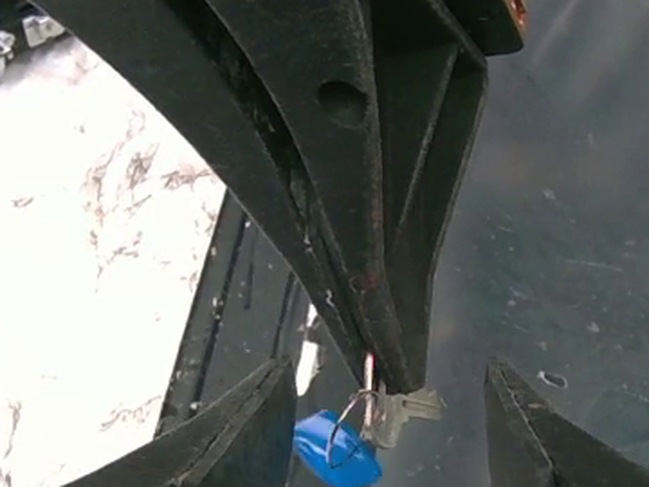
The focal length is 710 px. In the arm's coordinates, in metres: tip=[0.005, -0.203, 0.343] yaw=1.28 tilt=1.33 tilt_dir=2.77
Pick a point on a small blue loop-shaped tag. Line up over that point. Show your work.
Small blue loop-shaped tag: at (352, 469)
Going straight down, the gripper lands at: (376, 391)
Error right in the image ≈ 0.000 m
Error up in the image ≈ -0.014 m
Image right, in the arm's axes = (cos(yaw), sin(yaw)) = (cos(1.28), sin(1.28)) = (0.287, 0.958)
Image up, in the arm's axes = (-sin(yaw), cos(yaw)) = (-0.958, 0.287)
Move = error right × image right + error up × image up = 0.000 × (0.287, 0.958) + (-0.014) × (-0.958, 0.287) = (0.013, -0.004) m
Goal = tip + move = (0.005, -0.203) + (0.013, -0.004) = (0.018, -0.207) m
Distance to move = √(0.013² + (-0.004)²) = 0.014 m
Lined up to begin with (within 0.02 m)? 0.014 < 0.02, so yes
